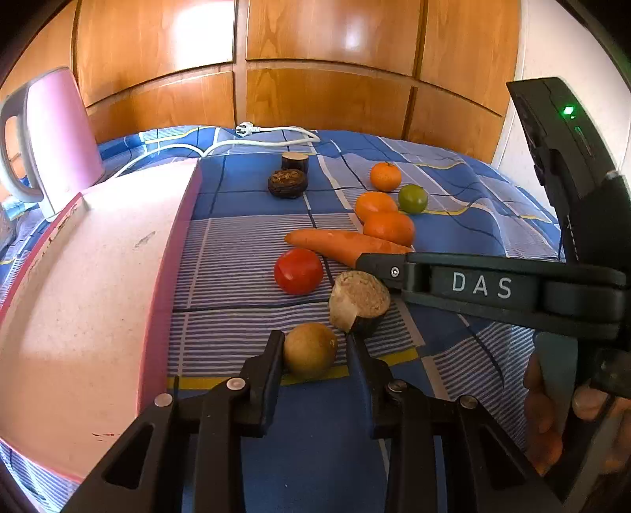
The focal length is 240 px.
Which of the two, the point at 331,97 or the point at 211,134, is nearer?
the point at 211,134

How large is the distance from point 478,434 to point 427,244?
0.185m

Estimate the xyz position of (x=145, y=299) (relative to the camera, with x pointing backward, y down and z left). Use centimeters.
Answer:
(-13.2, 1.6, 11.1)

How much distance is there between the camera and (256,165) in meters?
0.290

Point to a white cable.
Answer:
(279, 142)

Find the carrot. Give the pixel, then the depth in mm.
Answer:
[335, 245], 167 mm

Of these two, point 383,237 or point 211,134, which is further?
point 211,134

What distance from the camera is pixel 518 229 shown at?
262mm

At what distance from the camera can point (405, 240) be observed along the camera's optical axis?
0.559 ft

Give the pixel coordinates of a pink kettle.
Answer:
[59,134]

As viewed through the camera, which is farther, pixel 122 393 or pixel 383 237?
pixel 383 237

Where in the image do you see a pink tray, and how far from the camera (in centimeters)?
[174, 257], 14.4 centimeters

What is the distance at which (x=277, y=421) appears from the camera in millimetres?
96

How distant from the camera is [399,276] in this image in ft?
0.394

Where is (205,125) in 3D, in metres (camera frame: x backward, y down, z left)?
(-0.395, -0.309, 0.222)

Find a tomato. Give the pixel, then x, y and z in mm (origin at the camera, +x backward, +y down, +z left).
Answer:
[299,271], at (-141, -2, 8)

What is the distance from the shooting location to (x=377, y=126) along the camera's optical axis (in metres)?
0.476

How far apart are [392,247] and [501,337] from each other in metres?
0.094

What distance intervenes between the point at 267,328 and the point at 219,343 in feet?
0.093

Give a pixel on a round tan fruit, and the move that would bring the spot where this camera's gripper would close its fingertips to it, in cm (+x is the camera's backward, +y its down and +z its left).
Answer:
(310,353), offset (3.0, -0.1, 0.1)

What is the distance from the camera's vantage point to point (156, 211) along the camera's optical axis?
0.205m

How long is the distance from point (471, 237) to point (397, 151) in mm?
280

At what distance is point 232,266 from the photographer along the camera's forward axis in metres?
0.165
